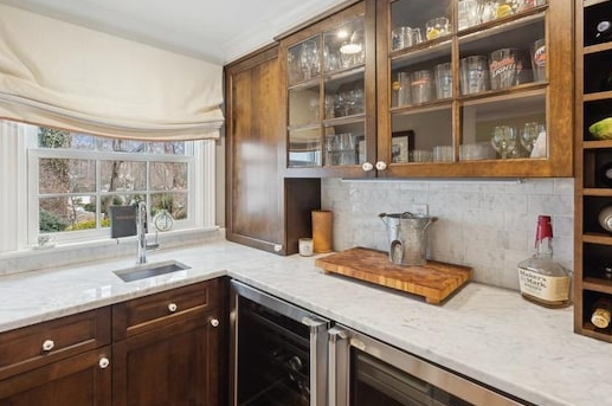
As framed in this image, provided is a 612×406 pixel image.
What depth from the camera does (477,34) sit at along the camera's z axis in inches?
48.3

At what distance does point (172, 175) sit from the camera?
238 centimetres

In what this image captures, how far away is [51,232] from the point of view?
185cm

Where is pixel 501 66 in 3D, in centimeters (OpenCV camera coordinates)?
(70, -49, 120)

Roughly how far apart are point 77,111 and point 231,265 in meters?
1.19

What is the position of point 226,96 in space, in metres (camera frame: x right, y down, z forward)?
(-0.60, -0.81, 2.48)

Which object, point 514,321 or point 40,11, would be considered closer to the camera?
point 514,321

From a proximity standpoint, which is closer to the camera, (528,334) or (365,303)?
(528,334)

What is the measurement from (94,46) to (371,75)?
61.9 inches

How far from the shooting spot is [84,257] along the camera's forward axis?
189 centimetres

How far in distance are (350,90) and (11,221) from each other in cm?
186

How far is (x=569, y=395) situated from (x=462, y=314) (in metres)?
0.44

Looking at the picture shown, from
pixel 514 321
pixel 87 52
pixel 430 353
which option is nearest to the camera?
pixel 430 353

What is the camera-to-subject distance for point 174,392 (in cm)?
156

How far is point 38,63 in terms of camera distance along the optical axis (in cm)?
165

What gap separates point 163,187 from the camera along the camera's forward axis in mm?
2340

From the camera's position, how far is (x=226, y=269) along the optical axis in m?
1.74

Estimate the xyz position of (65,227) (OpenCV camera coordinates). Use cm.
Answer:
(-141, 15, 191)

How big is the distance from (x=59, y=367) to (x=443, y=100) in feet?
5.91

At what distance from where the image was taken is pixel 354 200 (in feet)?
6.66

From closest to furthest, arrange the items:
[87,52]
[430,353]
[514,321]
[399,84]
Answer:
[430,353] → [514,321] → [399,84] → [87,52]

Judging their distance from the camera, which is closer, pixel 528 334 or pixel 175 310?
pixel 528 334

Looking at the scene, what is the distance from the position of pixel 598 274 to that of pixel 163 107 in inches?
90.5
